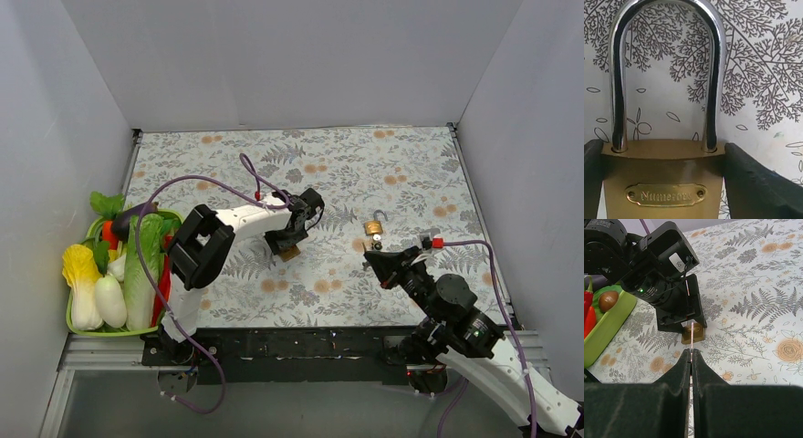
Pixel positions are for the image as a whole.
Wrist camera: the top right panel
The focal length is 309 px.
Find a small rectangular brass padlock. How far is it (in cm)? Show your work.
Pixel: (663, 192)
Edges: (611, 107), (718, 108)
Apparent span = sqrt((718 - 611)^2 + (108 - 107)^2) = 107 px
Actual span: about 4.7 cm
Depth = focal length * actual span / apparent span = 309 * 4.7 / 107 = 13.6 cm
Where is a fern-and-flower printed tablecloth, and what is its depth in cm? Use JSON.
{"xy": [798, 63], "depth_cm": 13.1}
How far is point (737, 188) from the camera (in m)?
0.118
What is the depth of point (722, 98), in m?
0.139
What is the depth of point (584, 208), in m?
0.115
